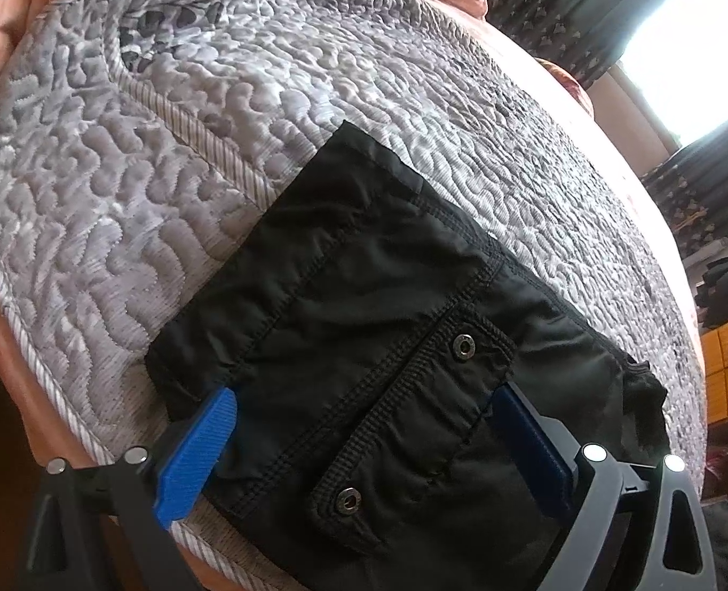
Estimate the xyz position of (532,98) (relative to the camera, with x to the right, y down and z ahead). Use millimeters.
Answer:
(333, -386, 496)

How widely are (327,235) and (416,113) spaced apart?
188 millimetres

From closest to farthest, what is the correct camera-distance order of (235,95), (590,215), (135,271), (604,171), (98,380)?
(98,380), (135,271), (235,95), (590,215), (604,171)

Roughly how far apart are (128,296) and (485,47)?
0.864 metres

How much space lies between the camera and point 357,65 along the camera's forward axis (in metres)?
0.246

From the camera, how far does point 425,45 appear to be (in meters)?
0.353

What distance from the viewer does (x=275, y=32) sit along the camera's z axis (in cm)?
22.5

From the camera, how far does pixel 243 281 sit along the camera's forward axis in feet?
0.413

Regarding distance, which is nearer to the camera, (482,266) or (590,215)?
(482,266)

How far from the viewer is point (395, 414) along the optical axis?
0.403ft

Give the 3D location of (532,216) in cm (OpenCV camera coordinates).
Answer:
(16.0, -7.4, 27.6)

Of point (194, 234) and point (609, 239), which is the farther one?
point (609, 239)

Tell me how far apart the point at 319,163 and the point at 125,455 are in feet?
0.462

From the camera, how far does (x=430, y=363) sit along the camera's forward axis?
0.132 metres

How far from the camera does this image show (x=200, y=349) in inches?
4.36

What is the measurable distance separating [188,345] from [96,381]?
0.178 feet

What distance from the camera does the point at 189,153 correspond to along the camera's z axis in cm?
16.1

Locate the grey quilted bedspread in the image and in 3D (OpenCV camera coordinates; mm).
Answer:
(125, 207), at (-127, -47, 136)
